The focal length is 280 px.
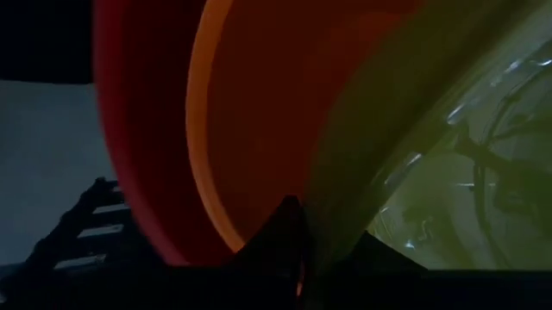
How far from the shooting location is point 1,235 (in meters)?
0.25

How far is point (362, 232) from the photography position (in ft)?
0.23

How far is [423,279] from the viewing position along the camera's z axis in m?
0.04

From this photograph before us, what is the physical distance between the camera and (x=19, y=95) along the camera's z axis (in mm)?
207

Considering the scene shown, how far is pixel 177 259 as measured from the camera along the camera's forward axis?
0.13 meters

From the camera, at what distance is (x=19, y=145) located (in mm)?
220

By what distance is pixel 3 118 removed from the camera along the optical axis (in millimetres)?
211

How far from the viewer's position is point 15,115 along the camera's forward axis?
0.694ft

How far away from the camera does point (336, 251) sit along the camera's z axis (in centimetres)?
7.2
